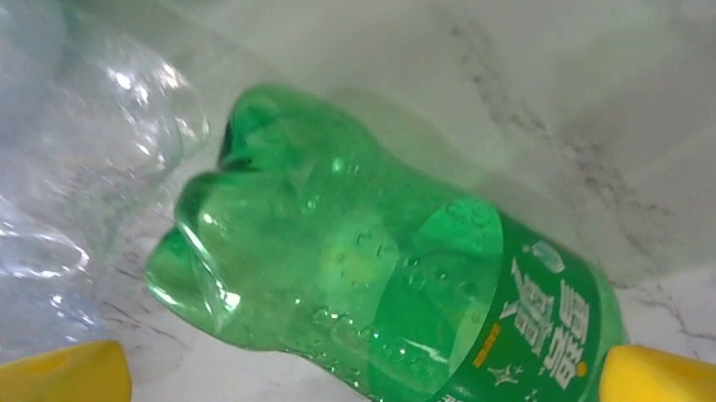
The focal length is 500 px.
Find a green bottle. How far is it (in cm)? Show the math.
Pixel: (375, 300)
Edges: (361, 393), (463, 192)
Size in the image = sqrt((463 - 361)^2 + (393 - 192)^2) = 225 px
Actual size ≈ 5.5 cm
Depth = focal length * actual size / size in the image = 500 * 5.5 / 225 = 12.2 cm
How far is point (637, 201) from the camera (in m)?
0.17
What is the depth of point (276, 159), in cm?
11.1
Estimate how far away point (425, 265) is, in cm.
11.3
